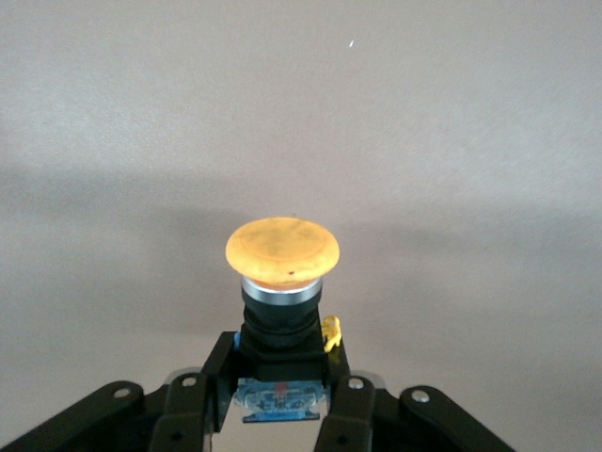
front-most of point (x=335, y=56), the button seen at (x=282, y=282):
The button seen at (x=282, y=282)
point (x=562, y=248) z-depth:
23.2 cm
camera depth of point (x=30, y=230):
23.7 cm
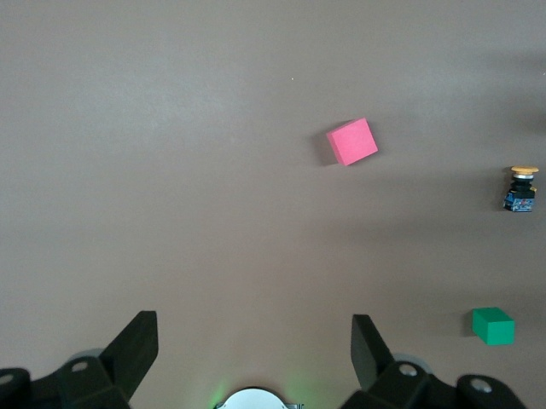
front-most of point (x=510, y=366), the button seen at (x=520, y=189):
The button seen at (x=520, y=189)
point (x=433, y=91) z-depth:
57.5 cm
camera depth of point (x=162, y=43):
56.5 cm
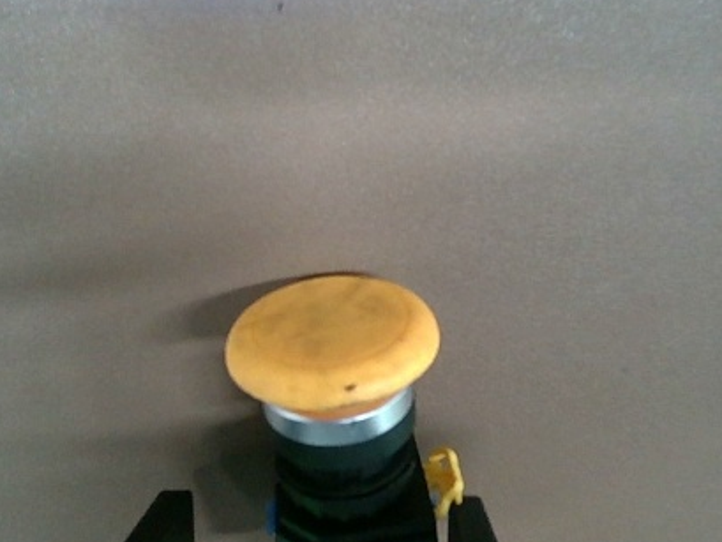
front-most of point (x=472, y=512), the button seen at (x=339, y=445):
The button seen at (x=339, y=445)
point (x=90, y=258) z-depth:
13.1 cm
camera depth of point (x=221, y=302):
13.8 cm
